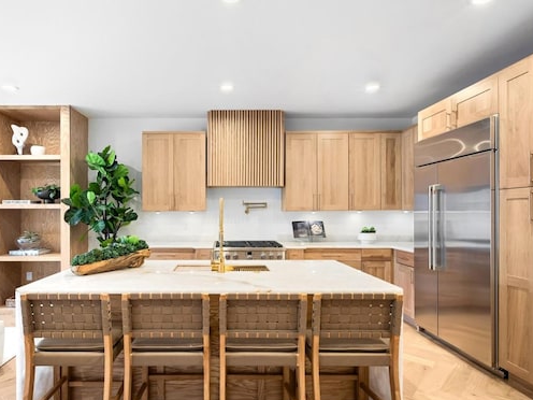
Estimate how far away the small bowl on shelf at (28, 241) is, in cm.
458.6
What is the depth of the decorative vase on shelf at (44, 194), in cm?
453.9
